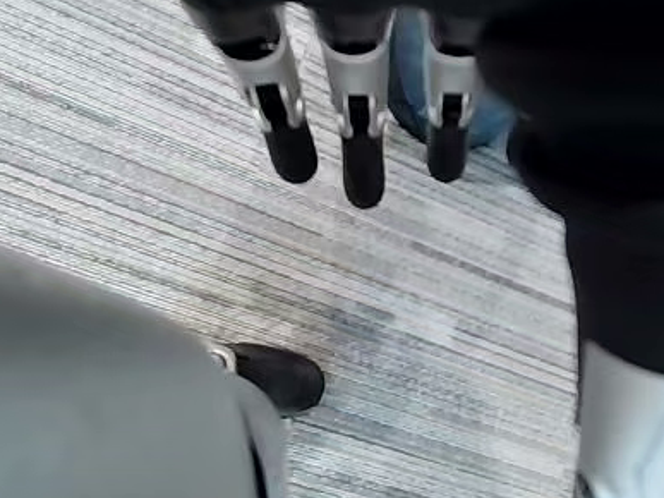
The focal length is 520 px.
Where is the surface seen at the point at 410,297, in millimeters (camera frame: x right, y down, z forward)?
(89, 55, 573)

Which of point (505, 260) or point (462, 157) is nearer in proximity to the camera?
point (462, 157)

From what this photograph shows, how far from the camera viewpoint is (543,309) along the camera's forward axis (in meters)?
0.594

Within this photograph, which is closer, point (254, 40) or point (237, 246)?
point (254, 40)

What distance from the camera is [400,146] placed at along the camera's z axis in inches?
23.83

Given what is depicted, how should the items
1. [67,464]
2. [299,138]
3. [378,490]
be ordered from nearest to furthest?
[67,464], [299,138], [378,490]

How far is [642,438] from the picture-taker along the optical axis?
59 millimetres

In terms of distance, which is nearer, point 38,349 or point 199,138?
point 38,349

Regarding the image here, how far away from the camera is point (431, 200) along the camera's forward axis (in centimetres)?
59.9

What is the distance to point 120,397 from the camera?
10.7cm

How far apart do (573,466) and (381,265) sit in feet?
1.085

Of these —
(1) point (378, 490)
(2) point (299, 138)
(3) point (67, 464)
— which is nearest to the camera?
(3) point (67, 464)

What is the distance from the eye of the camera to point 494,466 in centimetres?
55.1

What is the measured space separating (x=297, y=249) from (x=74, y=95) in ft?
0.839

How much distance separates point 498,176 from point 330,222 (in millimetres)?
217

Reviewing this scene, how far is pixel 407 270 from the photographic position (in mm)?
579

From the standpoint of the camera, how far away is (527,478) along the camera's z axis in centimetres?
55.3

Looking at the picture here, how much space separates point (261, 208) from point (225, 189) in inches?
1.57

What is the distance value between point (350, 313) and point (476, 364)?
0.515ft

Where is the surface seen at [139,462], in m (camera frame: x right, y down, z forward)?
(-0.036, 0.041, 0.105)

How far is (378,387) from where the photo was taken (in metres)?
0.550

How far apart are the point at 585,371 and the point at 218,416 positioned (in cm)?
9.4

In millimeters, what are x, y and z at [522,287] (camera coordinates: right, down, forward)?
(229, 46, 595)
